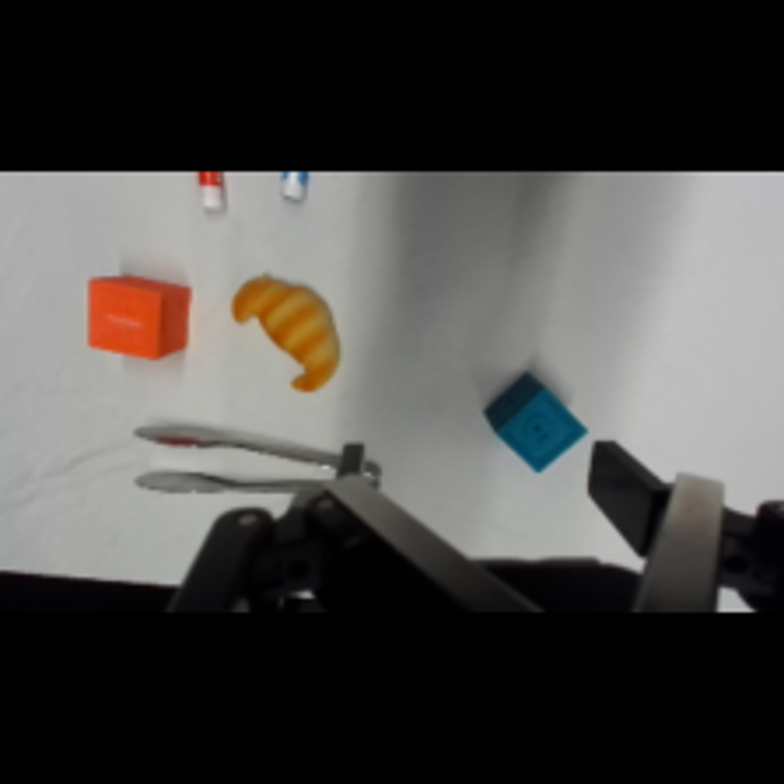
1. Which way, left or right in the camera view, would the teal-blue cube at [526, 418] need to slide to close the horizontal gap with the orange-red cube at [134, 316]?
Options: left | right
left
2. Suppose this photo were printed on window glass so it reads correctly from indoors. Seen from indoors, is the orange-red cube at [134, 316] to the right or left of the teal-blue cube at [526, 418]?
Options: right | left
left
